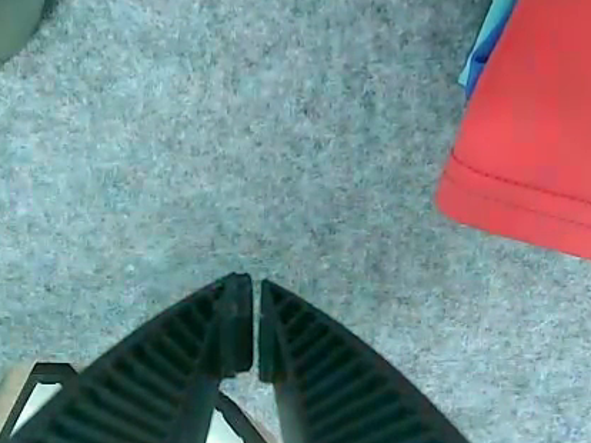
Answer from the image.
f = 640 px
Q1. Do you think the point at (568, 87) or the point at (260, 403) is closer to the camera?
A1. point at (568, 87)

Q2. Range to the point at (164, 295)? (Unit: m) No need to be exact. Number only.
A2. 0.24

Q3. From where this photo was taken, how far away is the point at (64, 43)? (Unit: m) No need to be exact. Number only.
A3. 0.20

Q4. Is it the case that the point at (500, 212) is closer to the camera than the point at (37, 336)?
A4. yes

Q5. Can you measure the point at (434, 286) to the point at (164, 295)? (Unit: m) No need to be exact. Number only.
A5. 0.10

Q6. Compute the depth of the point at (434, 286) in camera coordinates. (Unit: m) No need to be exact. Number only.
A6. 0.24

